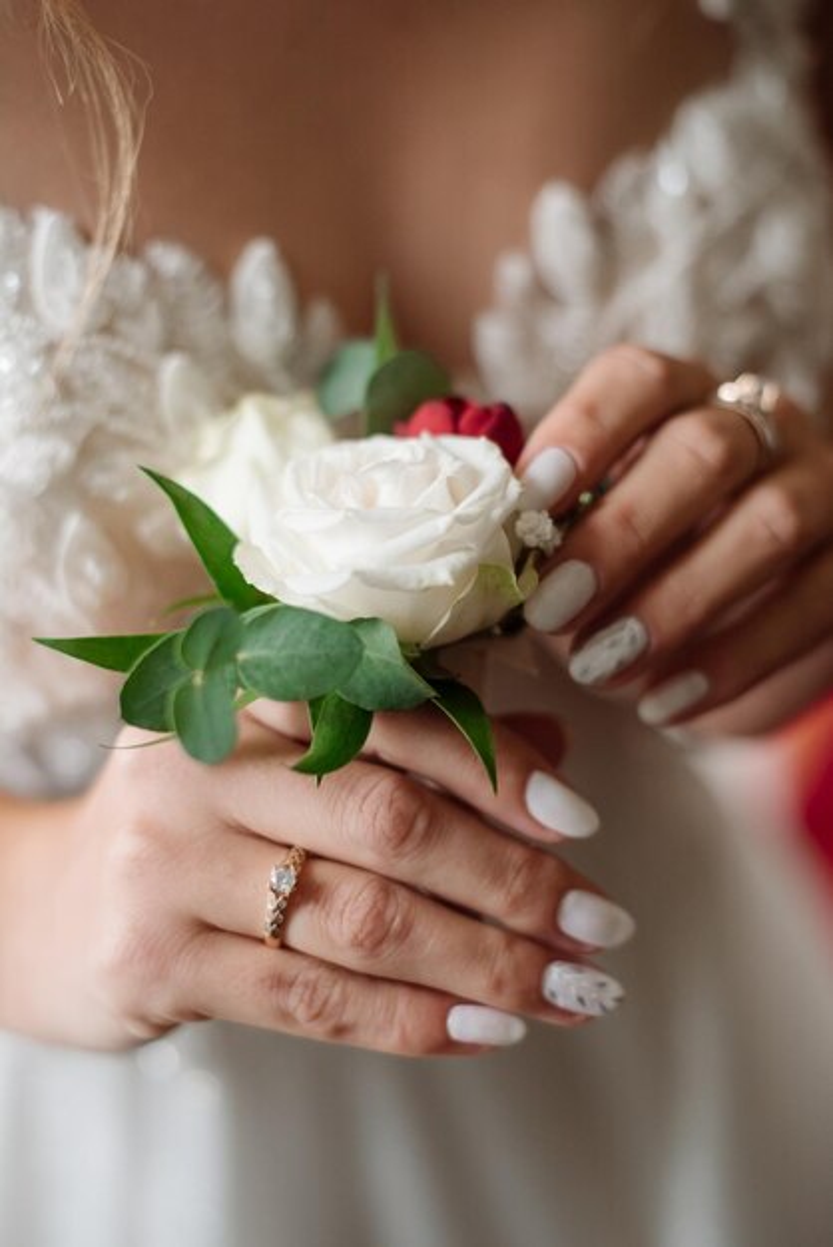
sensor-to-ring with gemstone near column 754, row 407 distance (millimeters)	344
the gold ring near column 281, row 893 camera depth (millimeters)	298
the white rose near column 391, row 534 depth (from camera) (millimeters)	263
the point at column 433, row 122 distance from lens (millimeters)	372
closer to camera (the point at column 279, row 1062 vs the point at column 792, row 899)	point at column 279, row 1062
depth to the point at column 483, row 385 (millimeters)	388
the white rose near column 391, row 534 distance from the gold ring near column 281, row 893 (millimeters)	71
